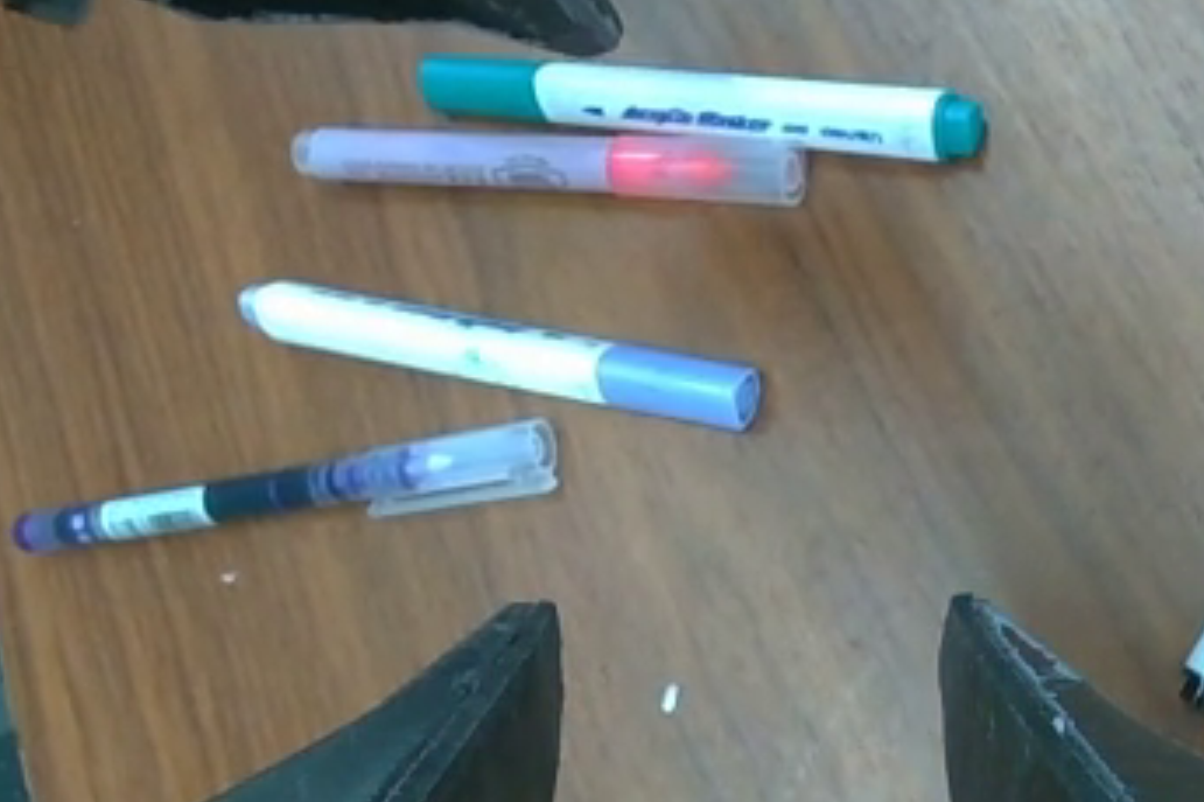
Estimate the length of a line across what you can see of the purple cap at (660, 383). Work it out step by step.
Physical span ≈ 3.2 cm
Opposite edges: (601, 372), (756, 402)
Apparent span = √((756 − 601)² + (402 − 372)²) = 158 px
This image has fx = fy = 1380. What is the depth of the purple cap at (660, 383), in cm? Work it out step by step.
Depth = focal length × physical span ÷ apparent span = 1380 × 3.2 ÷ 158 = 27.9 cm
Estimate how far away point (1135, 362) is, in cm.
24.4
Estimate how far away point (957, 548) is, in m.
0.25
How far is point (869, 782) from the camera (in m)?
0.25
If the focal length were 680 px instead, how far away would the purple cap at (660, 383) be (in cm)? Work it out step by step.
Depth = focal length × physical span ÷ apparent span = 680 × 3.2 ÷ 158 = 13.8 cm
